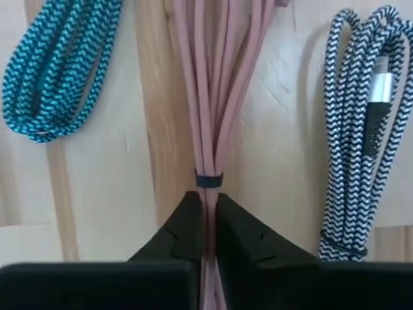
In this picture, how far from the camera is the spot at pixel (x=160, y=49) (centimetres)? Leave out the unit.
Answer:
11.2
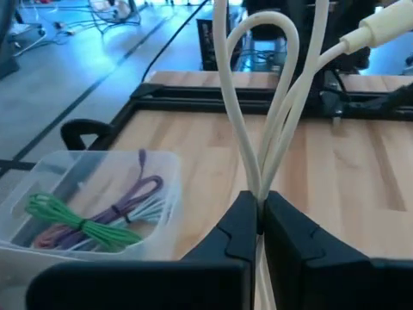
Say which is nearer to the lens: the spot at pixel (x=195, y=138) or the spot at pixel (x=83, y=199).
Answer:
spot at pixel (x=83, y=199)
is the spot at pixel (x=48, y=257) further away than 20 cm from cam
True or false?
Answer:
True.
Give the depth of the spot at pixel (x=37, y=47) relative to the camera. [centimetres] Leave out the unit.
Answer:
365.4
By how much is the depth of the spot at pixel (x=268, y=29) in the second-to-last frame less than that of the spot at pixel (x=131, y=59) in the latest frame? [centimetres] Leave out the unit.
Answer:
293.8
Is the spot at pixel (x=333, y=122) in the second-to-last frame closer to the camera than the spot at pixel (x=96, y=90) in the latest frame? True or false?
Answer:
True.
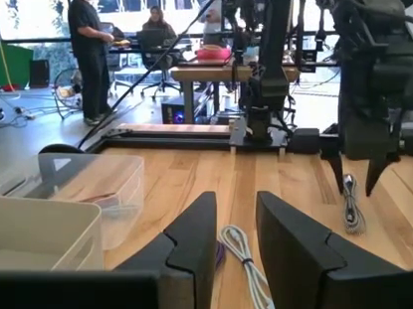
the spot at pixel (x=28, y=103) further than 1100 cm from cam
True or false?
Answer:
False.
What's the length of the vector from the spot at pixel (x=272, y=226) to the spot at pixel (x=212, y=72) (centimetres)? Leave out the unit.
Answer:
187.1
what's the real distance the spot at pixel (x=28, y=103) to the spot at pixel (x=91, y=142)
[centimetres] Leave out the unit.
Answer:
422.6
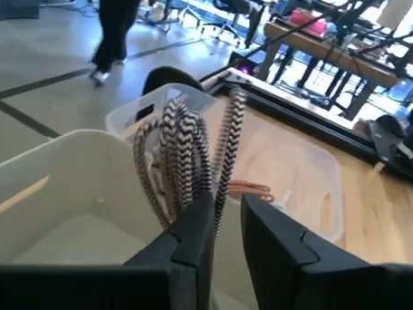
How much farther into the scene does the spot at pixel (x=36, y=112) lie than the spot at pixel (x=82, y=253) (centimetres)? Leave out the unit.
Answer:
150.7
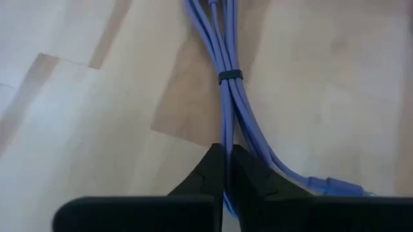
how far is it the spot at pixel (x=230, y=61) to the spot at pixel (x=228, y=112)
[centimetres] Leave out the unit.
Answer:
3.1
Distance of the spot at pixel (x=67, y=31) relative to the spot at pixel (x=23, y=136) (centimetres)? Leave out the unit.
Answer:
7.4
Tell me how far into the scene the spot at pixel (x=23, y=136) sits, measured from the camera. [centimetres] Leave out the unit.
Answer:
12.6
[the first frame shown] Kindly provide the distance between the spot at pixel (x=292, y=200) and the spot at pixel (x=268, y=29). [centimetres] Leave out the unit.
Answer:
6.9
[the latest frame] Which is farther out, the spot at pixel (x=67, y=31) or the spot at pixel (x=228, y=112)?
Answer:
spot at pixel (x=67, y=31)
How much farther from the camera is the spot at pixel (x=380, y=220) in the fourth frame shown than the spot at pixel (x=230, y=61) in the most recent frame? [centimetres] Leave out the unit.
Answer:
26.2
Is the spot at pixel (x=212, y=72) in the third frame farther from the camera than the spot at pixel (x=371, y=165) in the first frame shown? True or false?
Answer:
True.
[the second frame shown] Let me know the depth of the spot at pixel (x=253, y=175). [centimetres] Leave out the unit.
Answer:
10.0
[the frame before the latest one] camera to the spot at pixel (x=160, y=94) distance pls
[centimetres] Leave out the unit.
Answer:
32.6
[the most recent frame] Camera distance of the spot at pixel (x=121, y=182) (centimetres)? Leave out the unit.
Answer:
11.6
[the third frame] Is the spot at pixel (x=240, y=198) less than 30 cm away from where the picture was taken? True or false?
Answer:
False.
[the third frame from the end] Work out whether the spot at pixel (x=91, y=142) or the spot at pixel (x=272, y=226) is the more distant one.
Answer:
spot at pixel (x=91, y=142)
